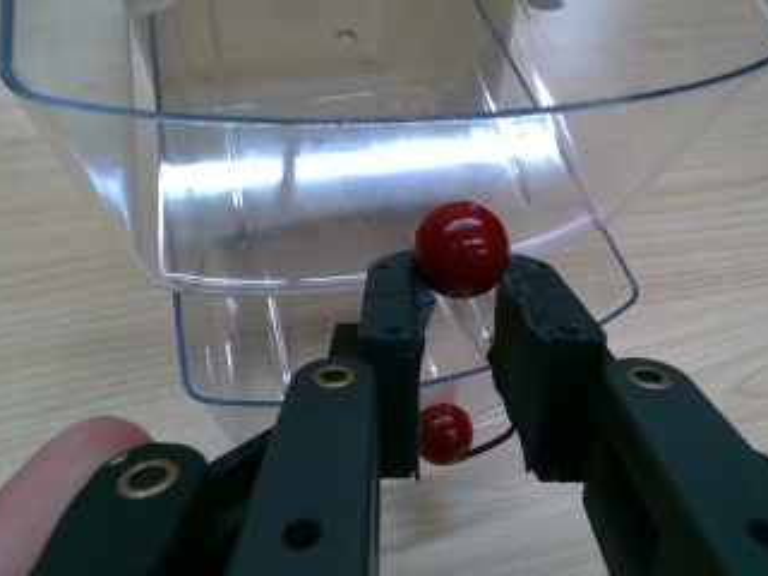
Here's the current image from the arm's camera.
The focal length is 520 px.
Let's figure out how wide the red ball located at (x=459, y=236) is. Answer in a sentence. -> For the red ball located at (x=459, y=236), the width is 2.0 cm.
